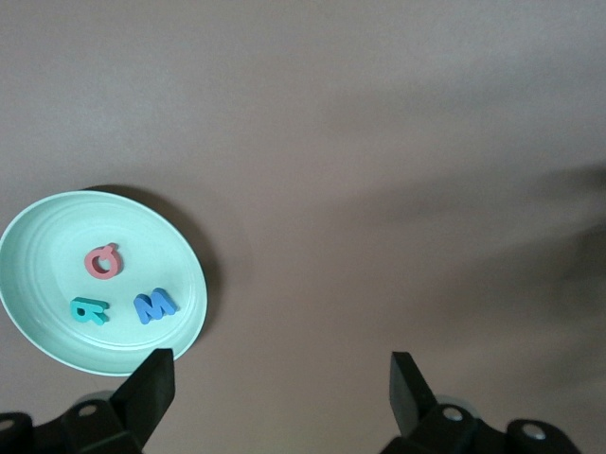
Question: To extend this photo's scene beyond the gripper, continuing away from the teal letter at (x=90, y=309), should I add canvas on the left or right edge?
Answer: Right

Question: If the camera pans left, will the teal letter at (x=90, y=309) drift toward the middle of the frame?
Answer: Yes

